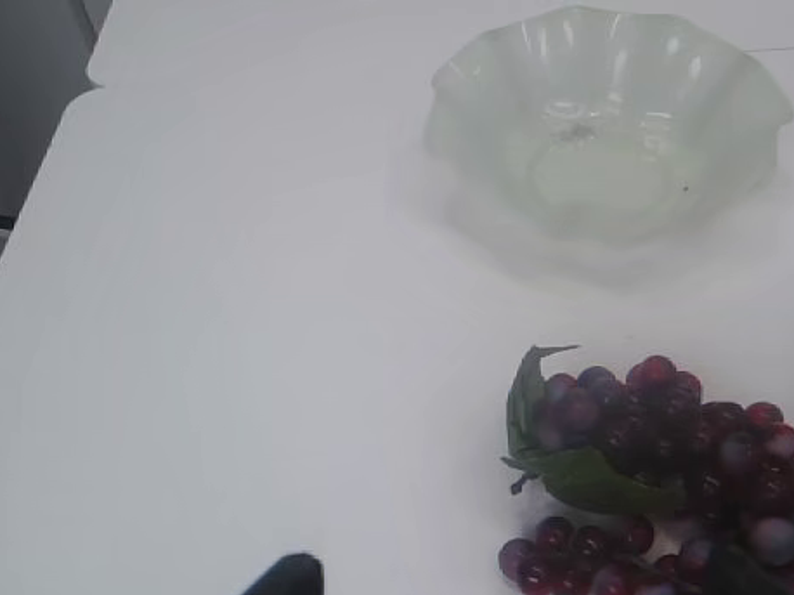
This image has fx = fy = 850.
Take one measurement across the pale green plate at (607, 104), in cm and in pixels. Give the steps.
True span ≈ 20.7 cm
Opposite edges: (431, 112), (775, 143)
Apparent span = √((775 - 431)² + (143 - 112)²) = 345 px
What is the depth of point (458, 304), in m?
0.50
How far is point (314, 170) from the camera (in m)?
0.59
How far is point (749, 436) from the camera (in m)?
0.36
